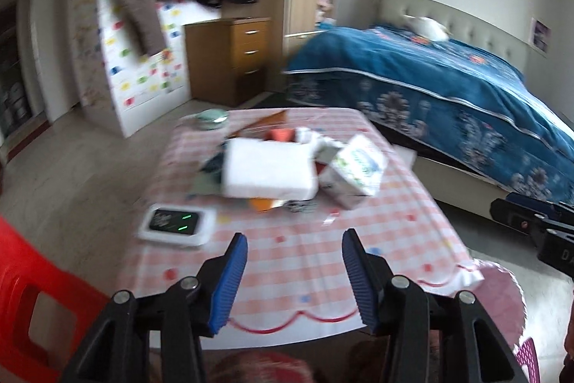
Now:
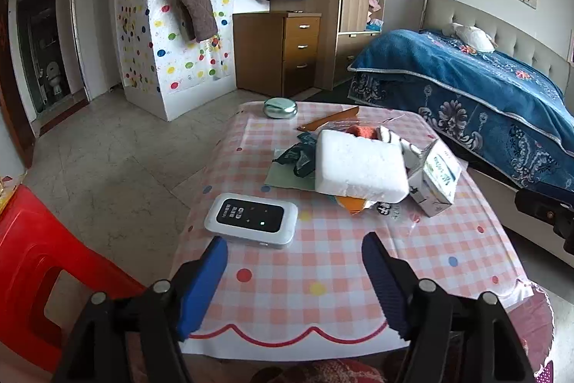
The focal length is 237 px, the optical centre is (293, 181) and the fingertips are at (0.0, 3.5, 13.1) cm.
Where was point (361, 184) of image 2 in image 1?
[266, 185]
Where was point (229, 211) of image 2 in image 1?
[158, 219]
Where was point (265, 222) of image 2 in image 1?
[187, 226]
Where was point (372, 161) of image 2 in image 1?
[277, 163]
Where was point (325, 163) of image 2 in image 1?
[230, 169]
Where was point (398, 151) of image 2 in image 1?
[309, 150]
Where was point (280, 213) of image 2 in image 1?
[196, 218]
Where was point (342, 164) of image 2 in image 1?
[246, 168]
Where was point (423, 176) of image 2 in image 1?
[331, 171]
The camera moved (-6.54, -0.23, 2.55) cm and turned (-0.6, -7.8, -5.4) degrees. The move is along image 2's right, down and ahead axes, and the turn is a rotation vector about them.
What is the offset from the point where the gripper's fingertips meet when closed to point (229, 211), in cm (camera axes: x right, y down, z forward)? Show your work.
In image 1: (158, 219)
Lens distortion: too large to triangulate
Depth ~ 24.9 cm
Right of the camera ~ -7.0 cm
Down from the camera ~ 3.3 cm
Offset = (right, down, depth) - fingertips = (-7.0, 3.3, 24.9) - (0.0, 3.5, 13.1) = (-7.0, -0.2, 11.8) cm
Would closing now pinch that exact spot? no
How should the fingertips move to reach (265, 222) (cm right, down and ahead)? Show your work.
In image 1: (187, 226)
Lens distortion: too large to triangulate
Depth ~ 24.1 cm
Right of the camera = (x - centre x) * depth / focal length = (265 - 293) * 24.1 / 237 = -2.8 cm
Down from the camera = (y - centre y) * depth / focal length = (222 - 181) * 24.1 / 237 = 4.2 cm
Offset = (right, down, depth) - fingertips = (-2.8, 4.2, 24.1) - (0.0, 3.5, 13.1) = (-2.8, 0.7, 11.0) cm
Would closing now pinch that exact spot? no
